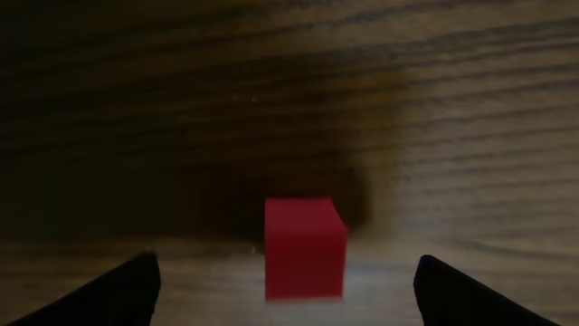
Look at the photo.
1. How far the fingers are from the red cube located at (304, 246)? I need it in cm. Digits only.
1.3
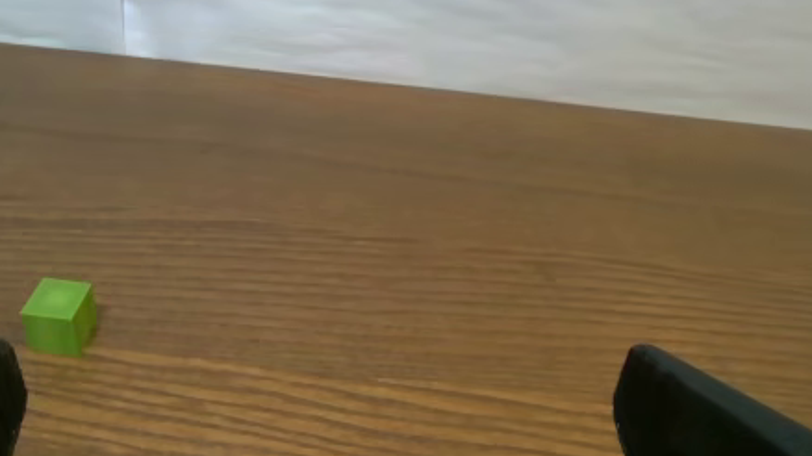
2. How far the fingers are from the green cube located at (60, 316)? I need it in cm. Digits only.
23.4
